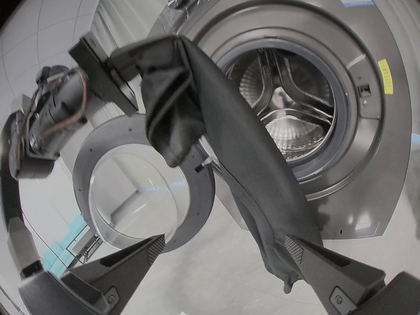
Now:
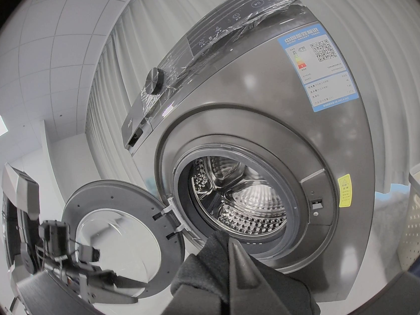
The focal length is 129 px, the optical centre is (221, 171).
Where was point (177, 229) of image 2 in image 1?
[206, 161]
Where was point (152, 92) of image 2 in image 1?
[177, 7]
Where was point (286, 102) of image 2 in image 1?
out of view
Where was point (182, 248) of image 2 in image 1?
[213, 183]
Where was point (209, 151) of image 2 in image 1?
[250, 44]
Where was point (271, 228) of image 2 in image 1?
[308, 151]
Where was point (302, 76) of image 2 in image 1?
out of view
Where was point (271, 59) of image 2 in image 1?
out of view
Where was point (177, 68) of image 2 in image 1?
out of view
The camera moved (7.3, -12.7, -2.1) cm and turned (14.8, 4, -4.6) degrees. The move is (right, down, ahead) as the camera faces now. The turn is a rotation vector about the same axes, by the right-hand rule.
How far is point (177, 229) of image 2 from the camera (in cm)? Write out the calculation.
In image 1: (206, 161)
Lens distortion: too large to triangulate
Estimated depth ≈ 38.4 cm
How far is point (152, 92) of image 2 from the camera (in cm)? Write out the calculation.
In image 1: (177, 7)
Lens distortion: too large to triangulate
Estimated depth ≈ 22.1 cm
